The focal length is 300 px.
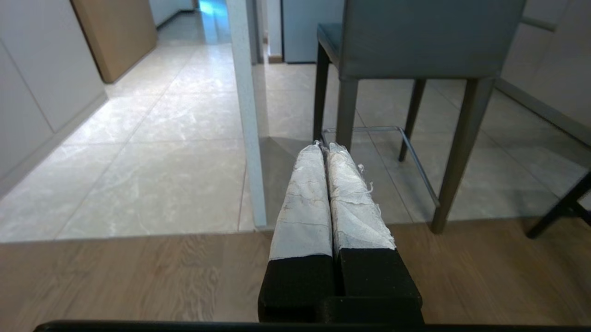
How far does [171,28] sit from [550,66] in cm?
349.0

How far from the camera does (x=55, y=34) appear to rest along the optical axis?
4.738 feet

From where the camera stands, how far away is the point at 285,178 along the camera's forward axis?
1229mm

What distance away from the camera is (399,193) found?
115.6cm

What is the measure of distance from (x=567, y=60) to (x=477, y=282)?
4.267ft

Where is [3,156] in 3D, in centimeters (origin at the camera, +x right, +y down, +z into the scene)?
(-114.6, -5.5, 116.2)

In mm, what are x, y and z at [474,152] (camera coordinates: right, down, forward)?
(822, -82, 1372)

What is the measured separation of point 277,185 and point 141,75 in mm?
1644

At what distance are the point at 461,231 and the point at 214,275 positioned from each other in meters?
0.817

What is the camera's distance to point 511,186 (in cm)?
118.2

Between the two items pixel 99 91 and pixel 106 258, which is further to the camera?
pixel 99 91

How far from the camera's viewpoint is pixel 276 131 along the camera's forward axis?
1.530 meters

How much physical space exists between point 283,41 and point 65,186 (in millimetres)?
1723

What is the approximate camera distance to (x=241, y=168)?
1281 mm

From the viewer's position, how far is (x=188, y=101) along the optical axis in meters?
1.826

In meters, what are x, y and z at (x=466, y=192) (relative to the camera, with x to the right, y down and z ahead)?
(0.660, 0.087, 1.154)

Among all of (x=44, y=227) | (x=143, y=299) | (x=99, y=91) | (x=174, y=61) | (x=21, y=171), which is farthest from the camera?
(x=174, y=61)

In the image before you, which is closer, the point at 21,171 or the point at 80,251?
the point at 80,251

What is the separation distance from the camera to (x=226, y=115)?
1.669 meters

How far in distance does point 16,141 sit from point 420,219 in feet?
5.316

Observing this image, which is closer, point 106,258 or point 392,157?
point 106,258

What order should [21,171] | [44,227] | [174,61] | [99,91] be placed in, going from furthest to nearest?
[174,61] > [99,91] > [21,171] > [44,227]

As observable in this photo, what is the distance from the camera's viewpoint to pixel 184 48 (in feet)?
8.970
